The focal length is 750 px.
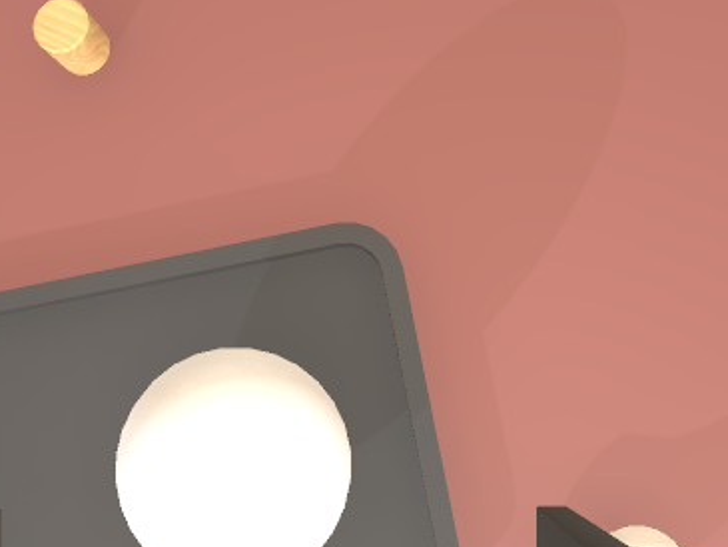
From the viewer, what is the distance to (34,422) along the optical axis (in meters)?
0.248

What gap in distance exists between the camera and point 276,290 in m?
0.251

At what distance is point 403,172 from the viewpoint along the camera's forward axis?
257 millimetres

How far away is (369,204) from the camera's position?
25.6cm

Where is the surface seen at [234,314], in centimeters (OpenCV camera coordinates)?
(-4.4, 1.4, 25.0)

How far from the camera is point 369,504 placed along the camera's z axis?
0.796ft

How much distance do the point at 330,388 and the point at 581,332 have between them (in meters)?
0.083

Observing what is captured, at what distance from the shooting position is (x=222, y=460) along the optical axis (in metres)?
0.180

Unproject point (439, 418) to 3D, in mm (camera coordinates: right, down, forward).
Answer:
(24, 47, 248)

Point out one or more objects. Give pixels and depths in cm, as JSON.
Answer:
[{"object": "cylinder", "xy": [70, 36], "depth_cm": 24.3}, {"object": "tray", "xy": [92, 348], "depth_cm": 25.0}, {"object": "ball", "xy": [234, 468], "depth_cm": 18.0}]

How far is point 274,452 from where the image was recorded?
0.184m

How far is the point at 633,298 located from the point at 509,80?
82 millimetres

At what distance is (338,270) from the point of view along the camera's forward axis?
251 mm

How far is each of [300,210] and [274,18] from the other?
0.069m
